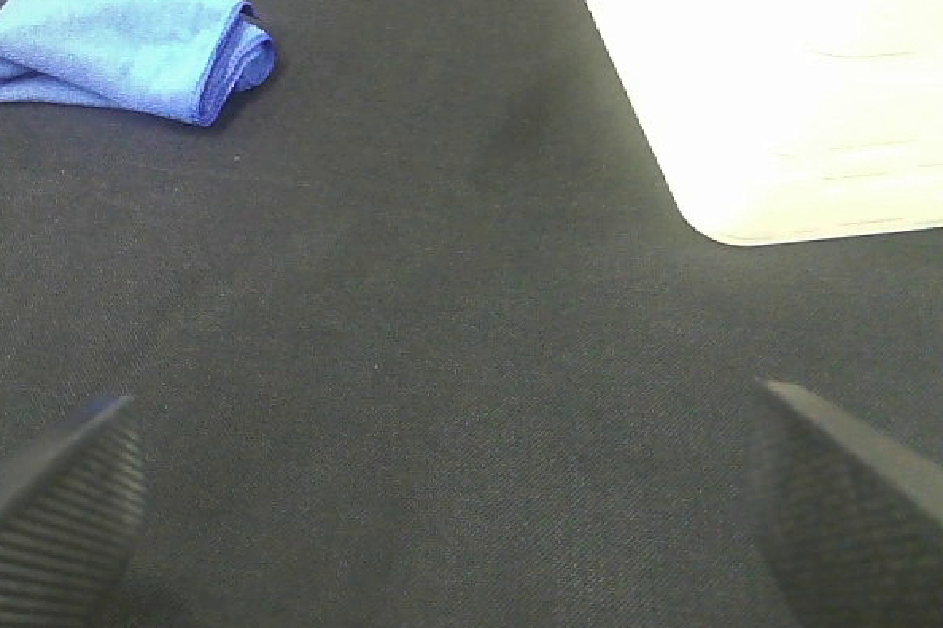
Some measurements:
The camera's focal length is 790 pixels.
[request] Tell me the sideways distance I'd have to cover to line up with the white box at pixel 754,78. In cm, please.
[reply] 14 cm to the right
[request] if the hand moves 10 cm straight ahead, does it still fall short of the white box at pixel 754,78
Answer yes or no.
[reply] yes
